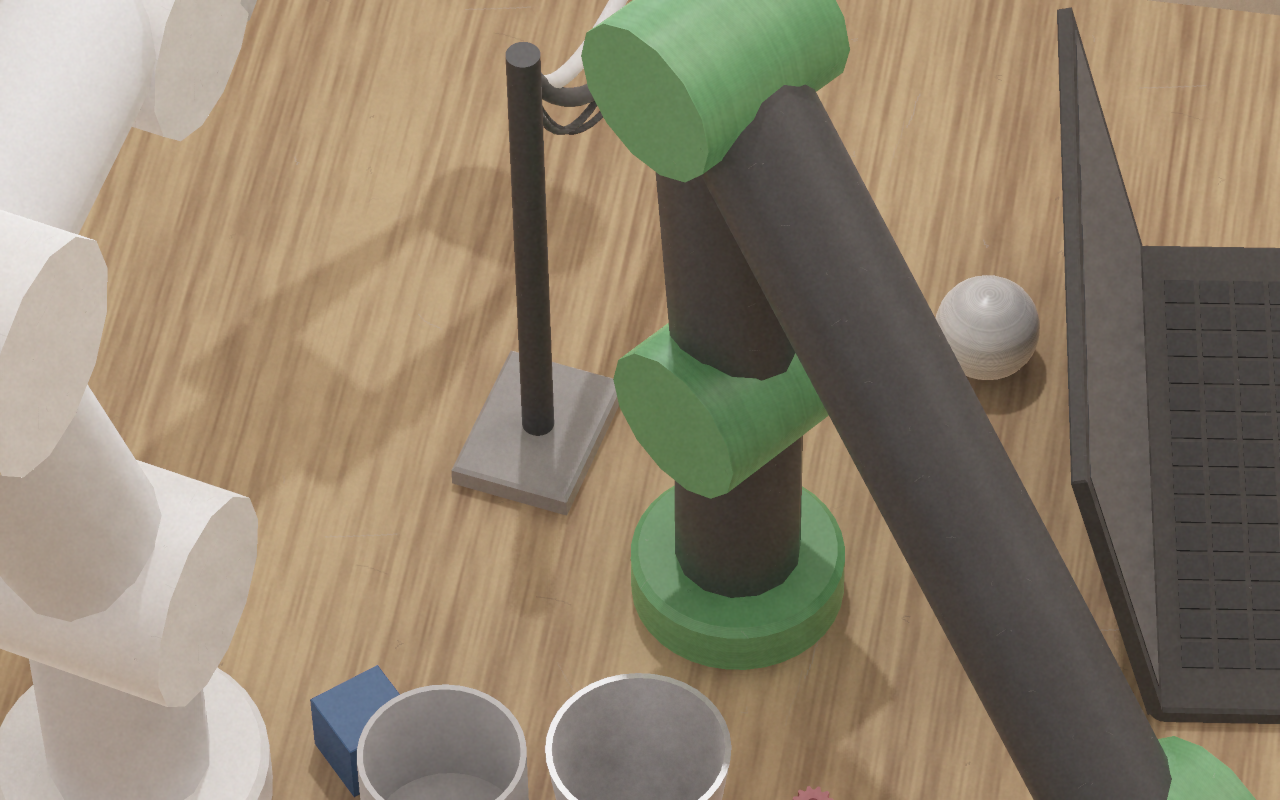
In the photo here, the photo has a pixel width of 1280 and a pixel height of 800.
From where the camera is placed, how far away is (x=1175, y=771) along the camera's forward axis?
2.405 m

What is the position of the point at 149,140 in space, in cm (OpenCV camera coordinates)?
(-27.8, -14.7, 287.0)

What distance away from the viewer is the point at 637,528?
8.691 feet

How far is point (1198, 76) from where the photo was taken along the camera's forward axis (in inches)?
113.90

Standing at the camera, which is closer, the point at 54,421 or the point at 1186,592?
the point at 54,421

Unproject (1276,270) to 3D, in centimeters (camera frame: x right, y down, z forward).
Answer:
(34.9, -7.1, 278.4)

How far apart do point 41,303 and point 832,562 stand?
2.097 feet

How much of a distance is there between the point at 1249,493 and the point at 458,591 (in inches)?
16.59

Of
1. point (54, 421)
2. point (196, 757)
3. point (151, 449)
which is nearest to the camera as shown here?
point (54, 421)

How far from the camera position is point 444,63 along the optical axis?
9.533 ft

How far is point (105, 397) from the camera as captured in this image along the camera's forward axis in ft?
9.026

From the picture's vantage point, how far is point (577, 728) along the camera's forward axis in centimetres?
249.1

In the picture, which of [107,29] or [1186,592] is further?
[1186,592]

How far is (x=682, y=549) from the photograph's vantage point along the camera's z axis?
261.4 cm

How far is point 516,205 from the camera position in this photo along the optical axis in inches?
101.27

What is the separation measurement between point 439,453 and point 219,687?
21.2cm

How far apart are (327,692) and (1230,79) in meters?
0.675
